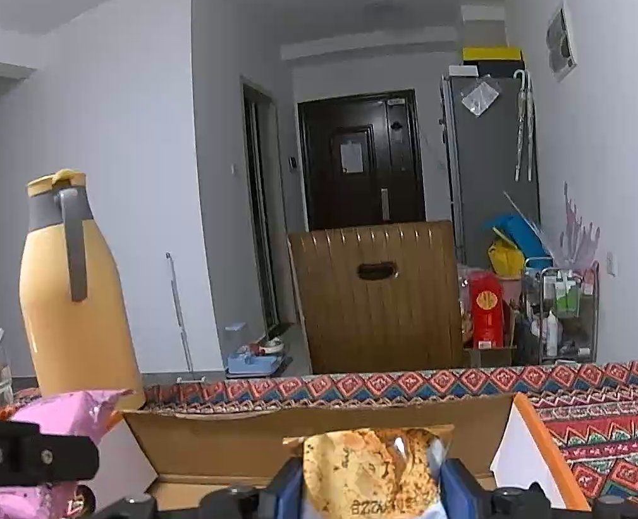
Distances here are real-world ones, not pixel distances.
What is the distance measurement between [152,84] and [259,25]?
1534 millimetres

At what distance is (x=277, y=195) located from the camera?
4.150 meters

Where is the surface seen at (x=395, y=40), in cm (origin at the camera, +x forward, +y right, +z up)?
(416.9, 65.8, 214.3)

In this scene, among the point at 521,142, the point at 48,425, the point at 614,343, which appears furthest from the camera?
the point at 521,142

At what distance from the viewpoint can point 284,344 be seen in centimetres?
348.2

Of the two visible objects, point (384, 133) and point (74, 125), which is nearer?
point (74, 125)

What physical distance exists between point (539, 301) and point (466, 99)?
1549 mm

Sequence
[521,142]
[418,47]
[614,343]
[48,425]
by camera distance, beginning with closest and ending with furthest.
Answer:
[48,425]
[614,343]
[521,142]
[418,47]

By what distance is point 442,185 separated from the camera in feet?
15.033

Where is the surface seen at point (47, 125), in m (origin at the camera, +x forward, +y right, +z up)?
(2.909, -1.953, 1.056)

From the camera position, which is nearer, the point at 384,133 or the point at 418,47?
the point at 418,47

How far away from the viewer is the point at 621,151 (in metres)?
1.384

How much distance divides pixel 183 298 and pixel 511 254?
6.376 feet

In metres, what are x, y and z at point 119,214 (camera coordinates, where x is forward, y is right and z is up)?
(2.858, -1.283, 0.333)

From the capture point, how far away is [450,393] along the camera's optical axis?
48.6 cm

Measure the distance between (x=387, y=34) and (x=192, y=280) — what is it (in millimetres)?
3017

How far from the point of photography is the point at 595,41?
146.3 cm

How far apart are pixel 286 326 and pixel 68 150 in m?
2.320

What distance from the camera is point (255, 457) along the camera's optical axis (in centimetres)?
34.8

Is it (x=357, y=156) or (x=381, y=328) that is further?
(x=357, y=156)

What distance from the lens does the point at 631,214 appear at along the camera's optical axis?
1341mm

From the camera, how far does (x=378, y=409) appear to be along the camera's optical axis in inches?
12.70

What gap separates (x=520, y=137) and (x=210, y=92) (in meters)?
1.984
